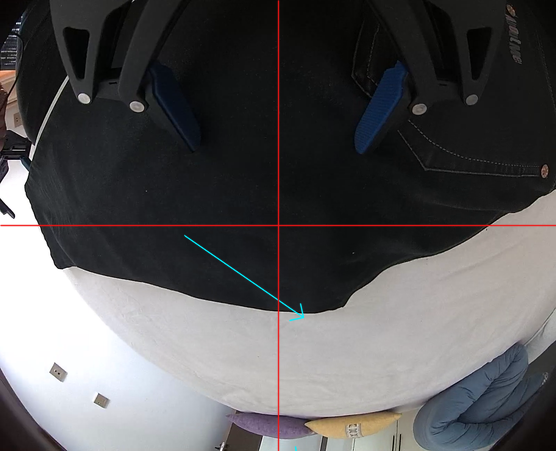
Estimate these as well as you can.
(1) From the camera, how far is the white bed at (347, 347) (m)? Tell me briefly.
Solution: Somewhere near 0.221 m.
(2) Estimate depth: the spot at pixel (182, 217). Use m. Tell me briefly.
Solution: Roughly 0.141 m from the viewpoint.
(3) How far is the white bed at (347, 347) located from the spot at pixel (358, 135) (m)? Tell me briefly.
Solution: roughly 0.245 m
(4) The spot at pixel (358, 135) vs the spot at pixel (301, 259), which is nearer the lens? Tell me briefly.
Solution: That's the spot at pixel (358, 135).
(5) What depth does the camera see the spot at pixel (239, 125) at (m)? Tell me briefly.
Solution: About 0.112 m from the camera.
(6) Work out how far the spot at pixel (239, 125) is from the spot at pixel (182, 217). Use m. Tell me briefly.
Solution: Best guess: 0.075 m.
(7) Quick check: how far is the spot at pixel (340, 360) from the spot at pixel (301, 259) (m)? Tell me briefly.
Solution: 0.208 m or so.
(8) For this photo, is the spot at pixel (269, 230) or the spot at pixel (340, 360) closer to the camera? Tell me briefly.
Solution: Closer: the spot at pixel (269, 230)
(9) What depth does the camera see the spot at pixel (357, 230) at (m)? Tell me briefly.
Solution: The camera is 0.137 m from the spot at pixel (357, 230).
